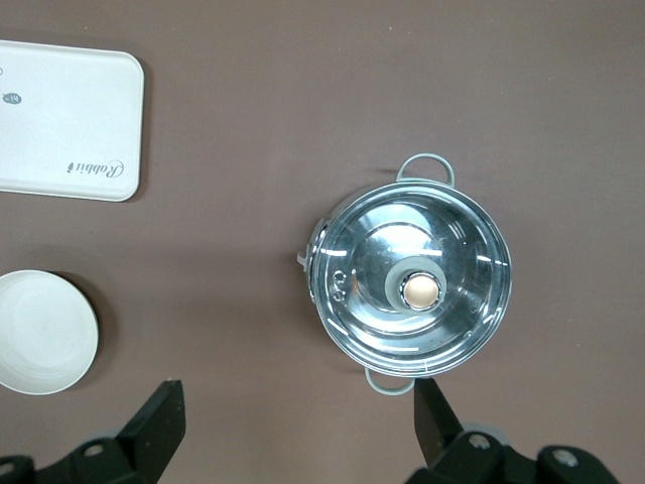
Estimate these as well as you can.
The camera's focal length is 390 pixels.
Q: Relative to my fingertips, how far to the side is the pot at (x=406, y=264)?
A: 10.4 centimeters to the right to line up with the pot.
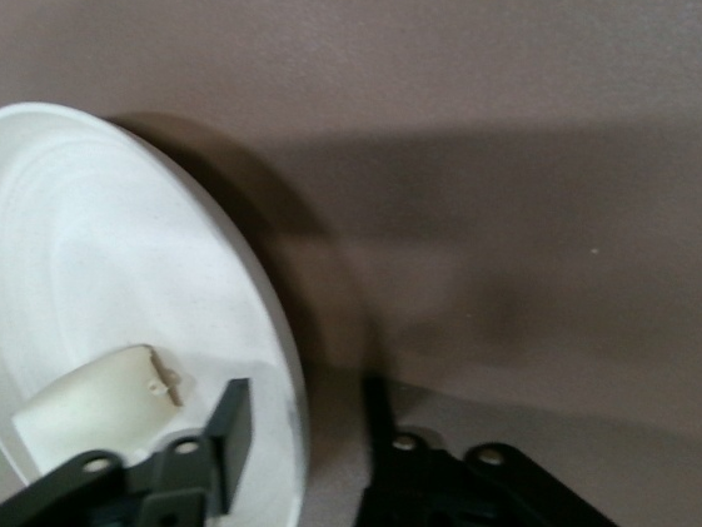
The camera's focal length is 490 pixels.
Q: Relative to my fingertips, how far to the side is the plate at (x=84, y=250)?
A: 9.7 centimeters to the left to line up with the plate.
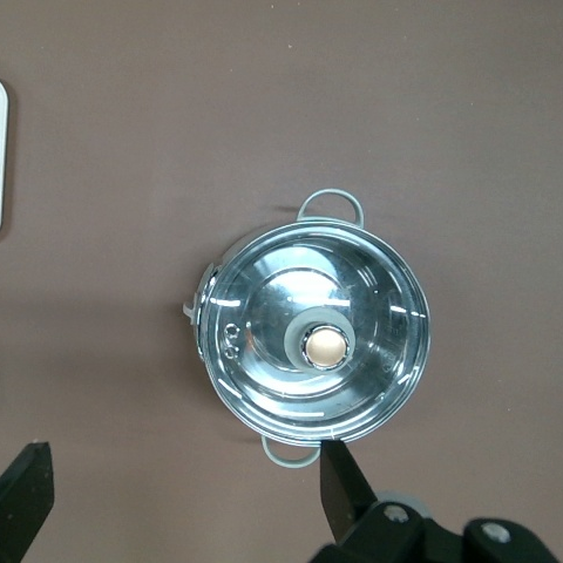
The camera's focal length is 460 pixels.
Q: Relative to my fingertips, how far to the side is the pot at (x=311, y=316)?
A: 10.5 centimeters to the right to line up with the pot.
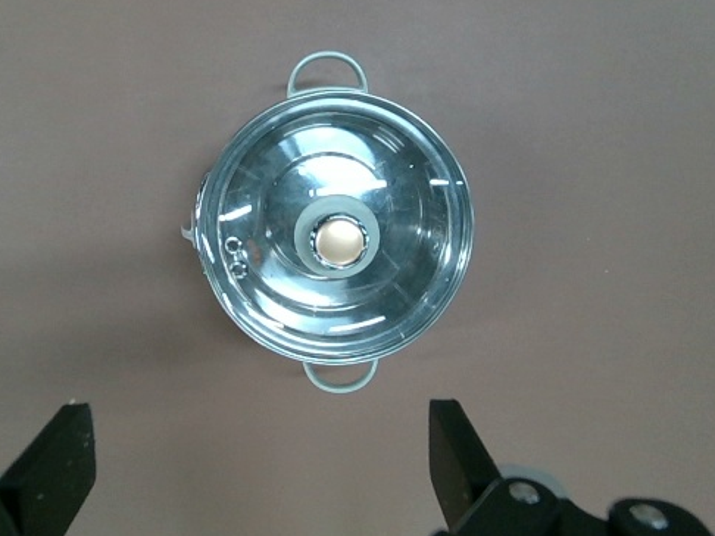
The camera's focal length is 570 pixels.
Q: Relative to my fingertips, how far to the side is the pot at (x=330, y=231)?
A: 3.7 centimeters to the right to line up with the pot.
